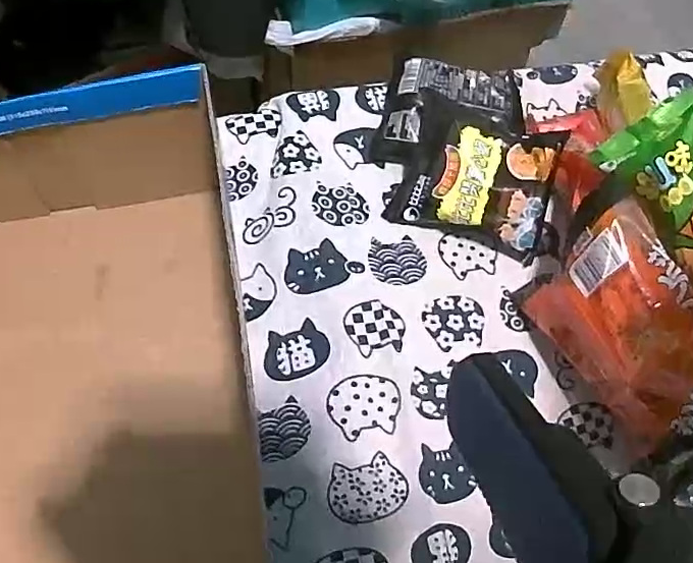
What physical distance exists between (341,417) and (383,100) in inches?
9.32

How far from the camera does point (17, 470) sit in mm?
318

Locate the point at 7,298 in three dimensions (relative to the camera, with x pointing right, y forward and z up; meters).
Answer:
(-0.220, 0.369, -0.017)

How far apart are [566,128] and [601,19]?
0.904 meters

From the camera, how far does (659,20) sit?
1.144 m

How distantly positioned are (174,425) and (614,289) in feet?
0.835

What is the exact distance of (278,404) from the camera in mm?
347

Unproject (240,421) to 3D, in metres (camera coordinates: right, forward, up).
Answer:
(-0.057, 0.345, -0.080)

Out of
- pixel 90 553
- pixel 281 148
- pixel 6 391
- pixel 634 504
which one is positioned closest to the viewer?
pixel 634 504

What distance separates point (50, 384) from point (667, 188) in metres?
0.381

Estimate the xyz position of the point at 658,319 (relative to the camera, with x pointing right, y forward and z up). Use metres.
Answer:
(0.175, 0.318, -0.027)

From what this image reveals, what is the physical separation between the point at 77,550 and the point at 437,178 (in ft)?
1.001

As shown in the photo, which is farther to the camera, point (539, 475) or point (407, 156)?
point (407, 156)

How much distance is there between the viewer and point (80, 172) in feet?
1.203

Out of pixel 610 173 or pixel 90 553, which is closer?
pixel 90 553

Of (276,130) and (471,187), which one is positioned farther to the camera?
(276,130)

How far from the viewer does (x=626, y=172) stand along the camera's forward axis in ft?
1.149

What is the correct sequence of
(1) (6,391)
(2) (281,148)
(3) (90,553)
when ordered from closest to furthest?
(3) (90,553), (1) (6,391), (2) (281,148)

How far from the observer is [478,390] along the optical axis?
104mm

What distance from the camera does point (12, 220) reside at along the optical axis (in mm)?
396

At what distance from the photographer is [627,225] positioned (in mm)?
328

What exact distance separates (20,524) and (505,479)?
311 mm

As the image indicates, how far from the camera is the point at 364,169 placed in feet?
1.402
